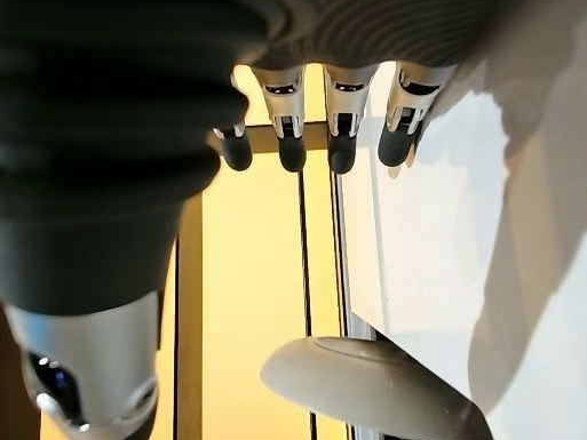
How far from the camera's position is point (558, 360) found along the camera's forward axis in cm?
6.4

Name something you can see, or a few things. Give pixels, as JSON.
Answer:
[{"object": "plate", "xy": [369, 383]}]

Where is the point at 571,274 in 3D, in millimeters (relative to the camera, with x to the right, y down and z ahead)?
(47, 9, 61)

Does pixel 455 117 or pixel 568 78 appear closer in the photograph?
pixel 568 78

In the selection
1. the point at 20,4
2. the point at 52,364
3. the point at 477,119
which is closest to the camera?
the point at 20,4

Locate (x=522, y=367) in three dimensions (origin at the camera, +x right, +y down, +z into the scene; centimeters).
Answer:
(4.9, 3.2, 7.5)

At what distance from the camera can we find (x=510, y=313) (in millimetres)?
79

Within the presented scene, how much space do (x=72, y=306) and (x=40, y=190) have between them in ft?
0.070

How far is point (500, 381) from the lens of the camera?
3.30 inches

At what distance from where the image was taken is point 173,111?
54 millimetres

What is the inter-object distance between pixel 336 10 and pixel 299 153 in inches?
3.71

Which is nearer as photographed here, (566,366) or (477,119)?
(566,366)

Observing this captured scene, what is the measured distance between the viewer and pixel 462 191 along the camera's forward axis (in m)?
0.101

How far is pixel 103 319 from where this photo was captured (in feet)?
0.204

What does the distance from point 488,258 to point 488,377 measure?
0.102 feet

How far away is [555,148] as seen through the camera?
0.065m

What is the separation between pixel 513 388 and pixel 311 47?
90mm

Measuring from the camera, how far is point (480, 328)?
0.095 m
